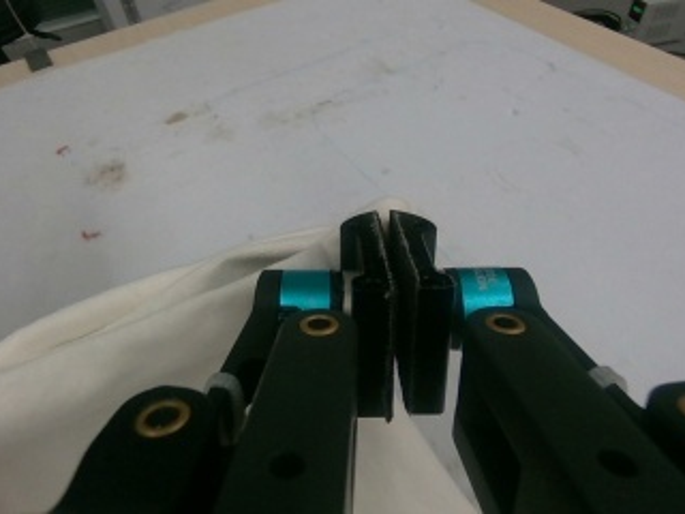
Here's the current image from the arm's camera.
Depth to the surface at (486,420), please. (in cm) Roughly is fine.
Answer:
about 7 centimeters
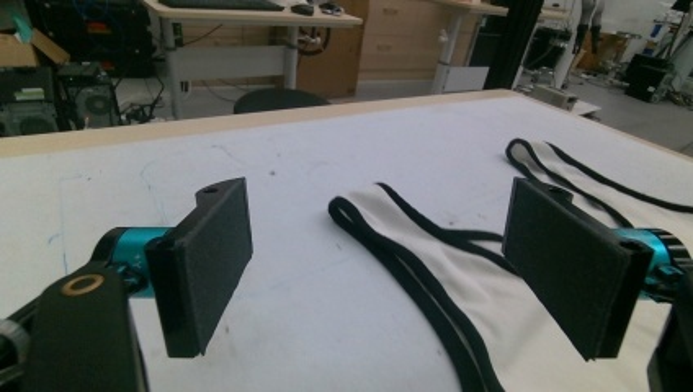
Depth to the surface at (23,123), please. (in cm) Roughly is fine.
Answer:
about 111 centimeters
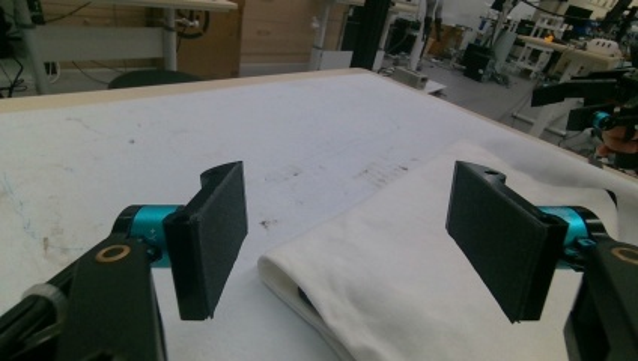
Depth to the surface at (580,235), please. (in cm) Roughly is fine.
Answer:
about 7 centimeters
